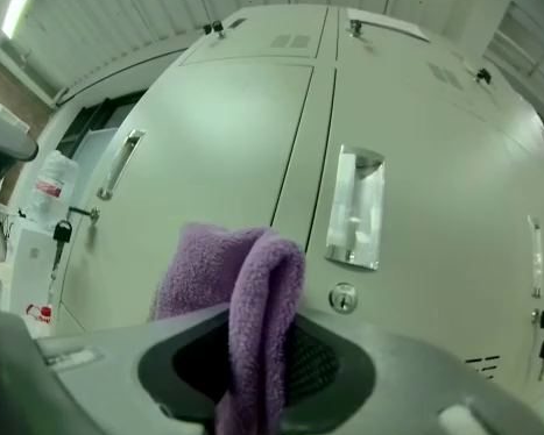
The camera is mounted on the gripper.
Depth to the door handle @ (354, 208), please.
Close to 13.9 centimeters.
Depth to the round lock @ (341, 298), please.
Close to 12.0 centimeters.
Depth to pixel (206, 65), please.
Close to 23.7 centimeters.
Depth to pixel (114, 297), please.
Close to 13.4 centimeters.
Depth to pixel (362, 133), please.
Close to 16.0 centimeters.
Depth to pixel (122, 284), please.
Close to 13.7 centimeters.
